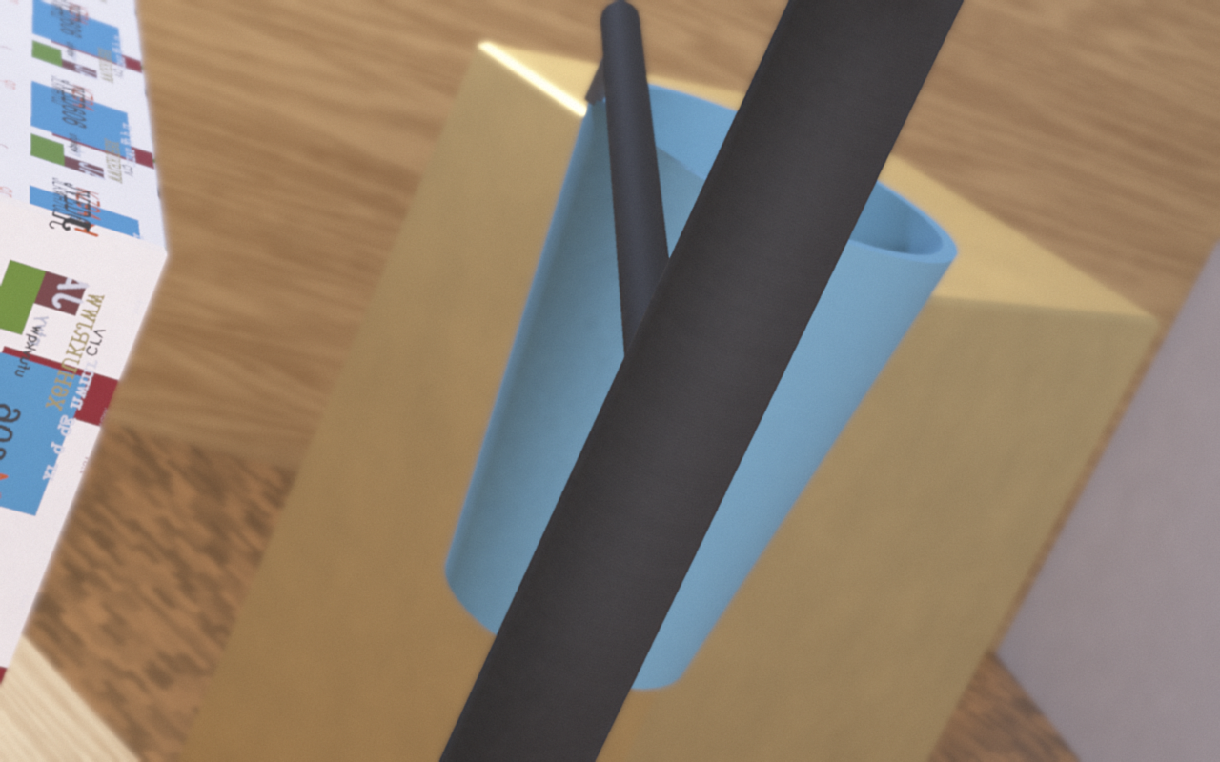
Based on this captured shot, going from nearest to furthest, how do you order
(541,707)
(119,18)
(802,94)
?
(802,94) < (541,707) < (119,18)

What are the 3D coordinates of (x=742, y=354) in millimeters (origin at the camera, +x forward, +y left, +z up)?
(272, -15, 3)

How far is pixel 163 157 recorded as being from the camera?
3.20m

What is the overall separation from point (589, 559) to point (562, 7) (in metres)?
3.03

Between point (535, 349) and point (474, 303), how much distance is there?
1.15m

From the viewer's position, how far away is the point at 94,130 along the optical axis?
1.319 ft

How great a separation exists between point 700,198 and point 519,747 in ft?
0.23

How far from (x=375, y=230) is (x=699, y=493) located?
121.25 inches

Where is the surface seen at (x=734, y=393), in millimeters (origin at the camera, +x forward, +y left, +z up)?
(274, -14, -1)

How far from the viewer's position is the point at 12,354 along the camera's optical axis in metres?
0.36

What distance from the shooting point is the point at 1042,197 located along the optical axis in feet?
11.86

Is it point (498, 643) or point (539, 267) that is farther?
point (539, 267)

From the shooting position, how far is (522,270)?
1.55 meters

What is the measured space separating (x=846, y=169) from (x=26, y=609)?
179 mm

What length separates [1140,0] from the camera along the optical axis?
3514mm

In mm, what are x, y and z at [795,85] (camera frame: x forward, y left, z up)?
(263, -20, 33)

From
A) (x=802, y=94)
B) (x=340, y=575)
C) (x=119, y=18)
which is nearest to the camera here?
(x=802, y=94)

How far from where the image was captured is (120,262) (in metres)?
0.36

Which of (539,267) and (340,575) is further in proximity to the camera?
(340,575)

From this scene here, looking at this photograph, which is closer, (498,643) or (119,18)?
(498,643)

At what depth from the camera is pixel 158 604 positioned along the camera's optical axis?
292.5cm

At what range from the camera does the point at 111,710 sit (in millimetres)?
2657

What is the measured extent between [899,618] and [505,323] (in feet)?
1.13
